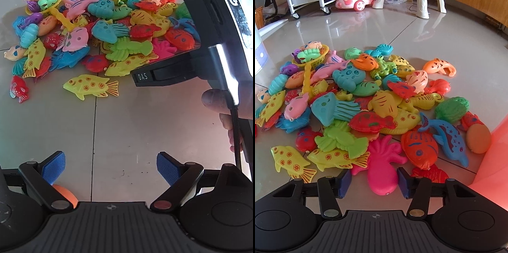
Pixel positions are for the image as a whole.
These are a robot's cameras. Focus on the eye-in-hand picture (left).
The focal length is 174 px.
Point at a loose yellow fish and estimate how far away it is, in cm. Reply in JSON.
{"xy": [89, 86], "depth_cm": 23.4}
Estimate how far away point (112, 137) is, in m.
0.23
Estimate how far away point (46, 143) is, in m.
0.23
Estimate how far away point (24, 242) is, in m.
0.04
